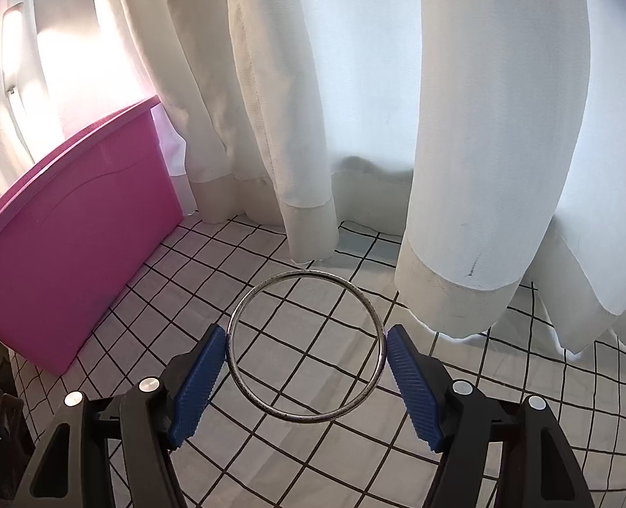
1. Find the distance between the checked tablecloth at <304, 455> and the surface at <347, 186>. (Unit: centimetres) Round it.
26 cm
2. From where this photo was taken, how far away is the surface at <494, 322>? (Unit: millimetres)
198 mm
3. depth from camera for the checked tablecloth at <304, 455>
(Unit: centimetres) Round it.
16 cm
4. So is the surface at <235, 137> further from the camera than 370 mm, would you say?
No
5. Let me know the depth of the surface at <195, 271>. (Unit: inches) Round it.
12 in
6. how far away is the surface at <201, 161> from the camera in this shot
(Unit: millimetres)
301 mm
